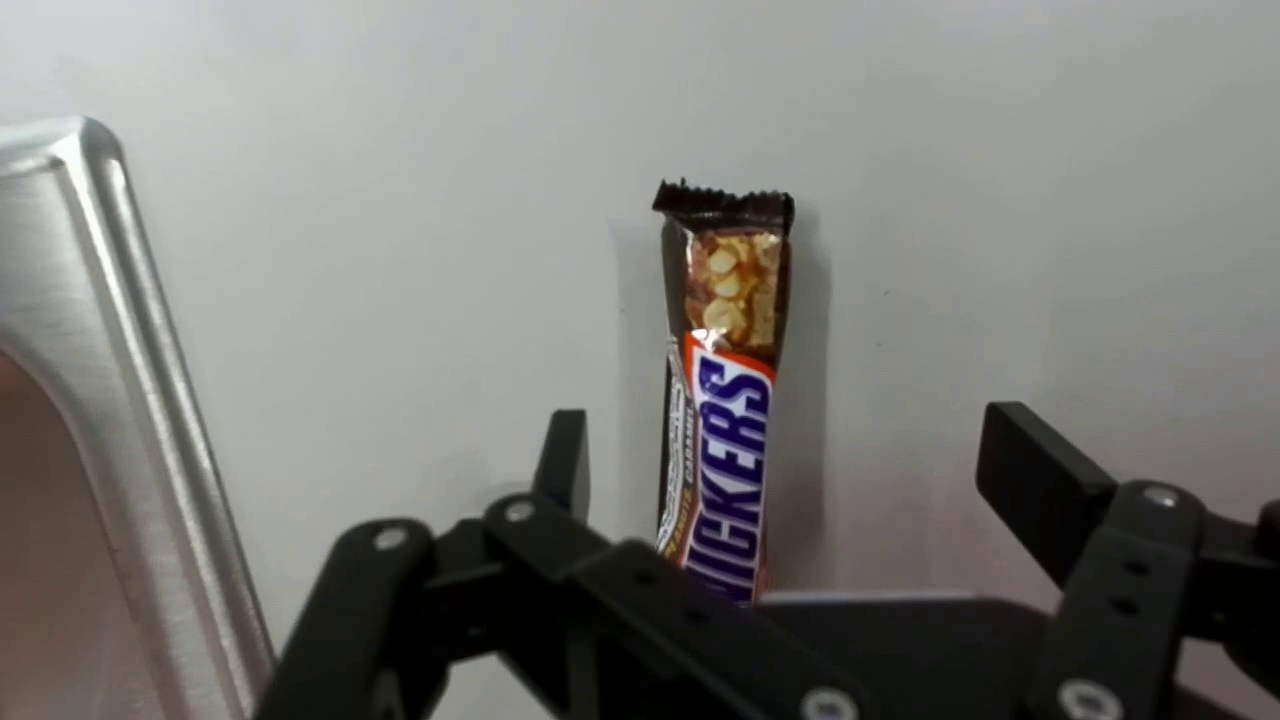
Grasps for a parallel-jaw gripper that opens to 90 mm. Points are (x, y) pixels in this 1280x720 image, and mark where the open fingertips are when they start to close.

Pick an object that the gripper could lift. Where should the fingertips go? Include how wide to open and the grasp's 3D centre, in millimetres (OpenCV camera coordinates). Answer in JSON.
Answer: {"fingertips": [[625, 373], [800, 383]], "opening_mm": 45, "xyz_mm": [17, 4, 187]}

